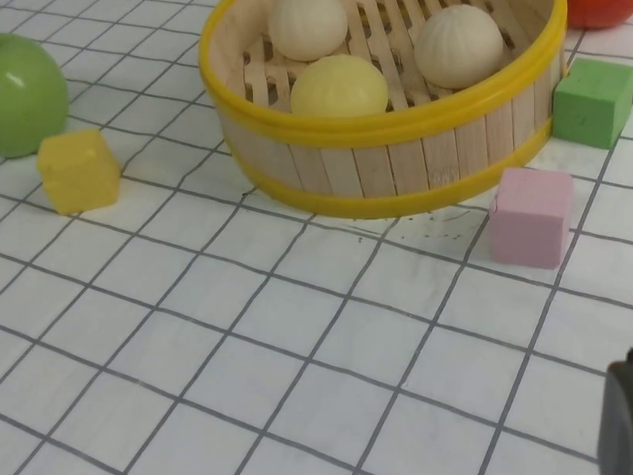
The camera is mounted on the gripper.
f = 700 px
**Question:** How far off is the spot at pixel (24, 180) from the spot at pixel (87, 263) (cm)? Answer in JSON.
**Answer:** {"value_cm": 10.7}

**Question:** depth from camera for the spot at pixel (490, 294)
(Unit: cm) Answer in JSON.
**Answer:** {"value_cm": 33.9}

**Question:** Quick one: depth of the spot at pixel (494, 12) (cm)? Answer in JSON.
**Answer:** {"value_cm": 46.5}

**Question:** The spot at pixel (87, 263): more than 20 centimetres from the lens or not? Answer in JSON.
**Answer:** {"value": true}

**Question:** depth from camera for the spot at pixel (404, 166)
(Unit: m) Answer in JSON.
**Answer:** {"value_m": 0.365}

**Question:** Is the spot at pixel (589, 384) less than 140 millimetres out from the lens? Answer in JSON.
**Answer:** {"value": false}

